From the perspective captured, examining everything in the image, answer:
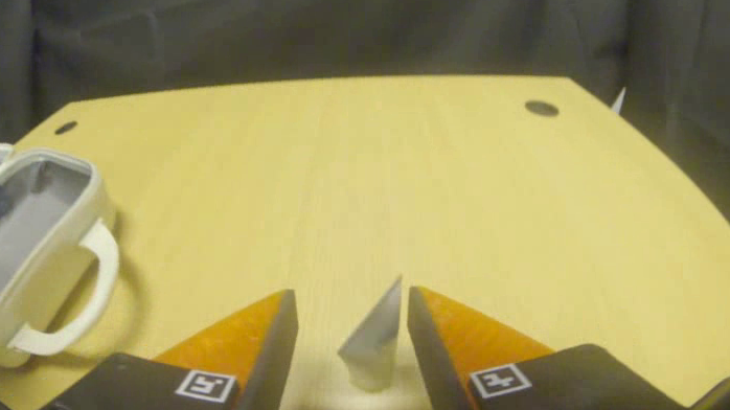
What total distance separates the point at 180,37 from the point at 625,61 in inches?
39.40

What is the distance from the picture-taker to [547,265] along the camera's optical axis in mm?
228

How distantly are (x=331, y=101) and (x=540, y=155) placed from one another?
296 mm

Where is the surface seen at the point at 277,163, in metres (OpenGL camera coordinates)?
(-0.093, 0.048, -0.345)

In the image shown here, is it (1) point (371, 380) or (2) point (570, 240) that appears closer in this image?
(1) point (371, 380)

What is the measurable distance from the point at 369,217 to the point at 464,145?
0.503 feet

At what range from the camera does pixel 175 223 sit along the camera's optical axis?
27.7 centimetres

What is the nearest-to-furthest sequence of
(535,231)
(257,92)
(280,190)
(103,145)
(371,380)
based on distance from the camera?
(371,380)
(535,231)
(280,190)
(103,145)
(257,92)

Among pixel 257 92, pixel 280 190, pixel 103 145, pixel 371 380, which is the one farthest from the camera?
pixel 257 92

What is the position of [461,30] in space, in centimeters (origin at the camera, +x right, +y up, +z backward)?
(19.5, 37.3, -54.4)

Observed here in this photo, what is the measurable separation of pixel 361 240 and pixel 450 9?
0.540 metres

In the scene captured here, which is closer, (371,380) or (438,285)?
(371,380)

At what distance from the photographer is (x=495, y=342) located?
0.330 feet

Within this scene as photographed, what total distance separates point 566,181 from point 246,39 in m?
0.653

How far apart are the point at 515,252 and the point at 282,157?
25.6cm

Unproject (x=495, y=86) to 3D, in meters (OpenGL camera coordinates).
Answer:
(0.215, 0.209, -0.478)

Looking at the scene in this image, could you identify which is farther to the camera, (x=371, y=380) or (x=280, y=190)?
(x=280, y=190)

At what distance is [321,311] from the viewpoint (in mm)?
215

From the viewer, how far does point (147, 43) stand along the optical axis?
1.924 feet

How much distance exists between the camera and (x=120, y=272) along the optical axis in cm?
22.8

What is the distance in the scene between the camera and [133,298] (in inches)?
8.28

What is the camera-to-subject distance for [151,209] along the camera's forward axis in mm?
290

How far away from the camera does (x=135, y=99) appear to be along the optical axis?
528mm
